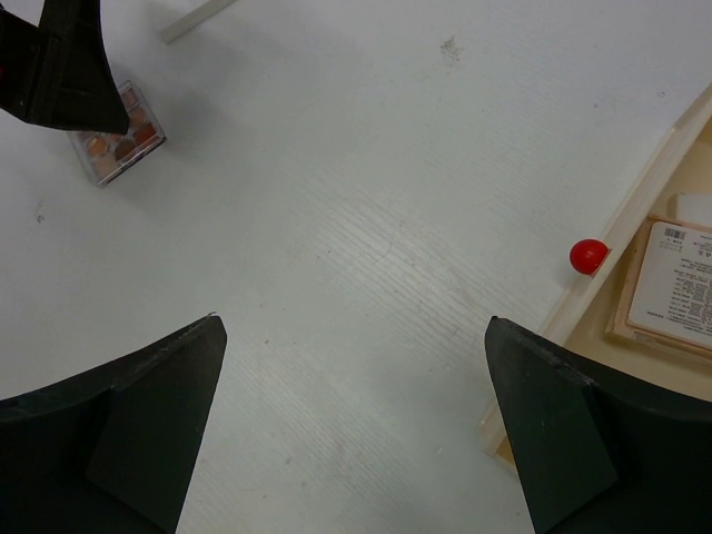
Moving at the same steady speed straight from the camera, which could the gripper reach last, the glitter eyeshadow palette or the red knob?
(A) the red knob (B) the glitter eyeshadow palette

(B) the glitter eyeshadow palette

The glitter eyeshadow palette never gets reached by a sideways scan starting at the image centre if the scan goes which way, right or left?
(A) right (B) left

(A) right

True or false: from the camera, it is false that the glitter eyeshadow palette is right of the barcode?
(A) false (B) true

(B) true

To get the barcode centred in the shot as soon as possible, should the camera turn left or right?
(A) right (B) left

(A) right

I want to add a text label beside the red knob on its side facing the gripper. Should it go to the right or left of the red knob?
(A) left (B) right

(A) left

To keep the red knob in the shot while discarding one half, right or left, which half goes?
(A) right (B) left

(B) left

